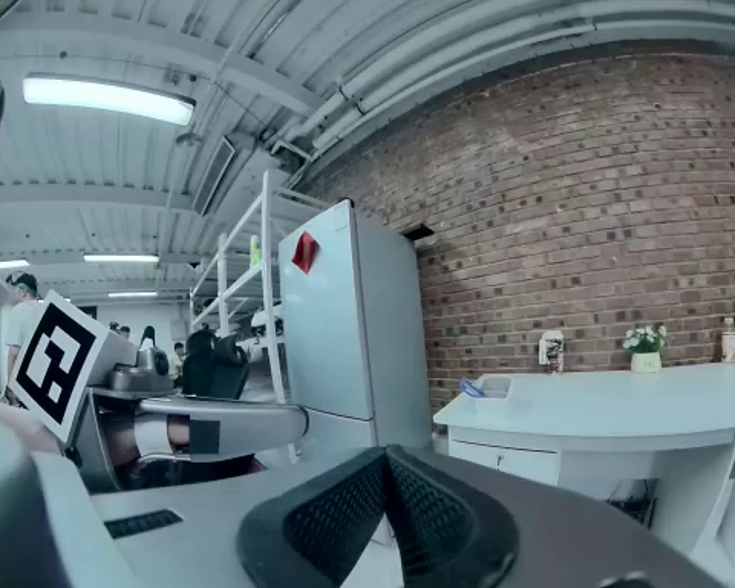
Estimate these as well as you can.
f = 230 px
Could you estimate how far pixel (356, 356) is from the camera? Tell me briefly.
Answer: The depth of pixel (356, 356) is 80.8 cm.
Could you estimate how far pixel (558, 291) is from the camera? Tell me briefly.
Answer: The depth of pixel (558, 291) is 83.9 cm.
Could you estimate how far pixel (561, 230) is from the camera? Tell me briefly.
Answer: The depth of pixel (561, 230) is 84.6 cm.
